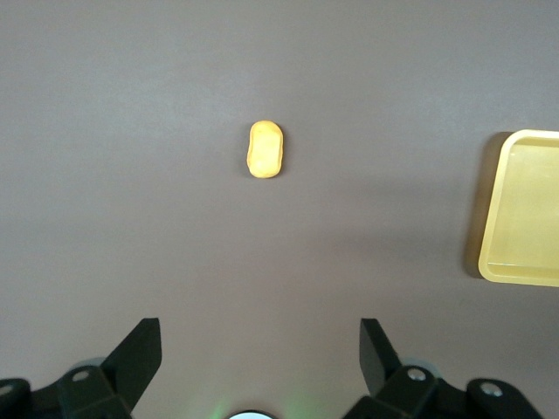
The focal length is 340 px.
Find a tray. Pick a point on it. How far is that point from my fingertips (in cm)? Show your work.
Where the fingertips would meet: pixel (260, 341), depth ~ 16.4 cm
Tray: pixel (525, 209), depth ~ 59.0 cm
Forward = object depth - fingertip depth = 59.0 - 16.4 = 42.6 cm
Right of the fingertips ~ 43.8 cm
Down from the fingertips ~ -6.8 cm
Distance = sqrt(forward**2 + right**2 + down**2) = sqrt(42.6**2 + 43.8**2 + (-6.8)**2) = 61.5 cm
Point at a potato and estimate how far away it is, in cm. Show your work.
Pixel: (265, 149)
Opposite edges: (265, 120), (265, 178)
Apparent size = 178 - 120 = 58 px
True size ~ 9.2 cm
Depth = focal length * true size / apparent size = 340 * 9.2 / 58 = 53.9 cm
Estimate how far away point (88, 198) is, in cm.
61.8
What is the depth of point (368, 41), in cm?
54.5
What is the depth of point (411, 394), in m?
0.10
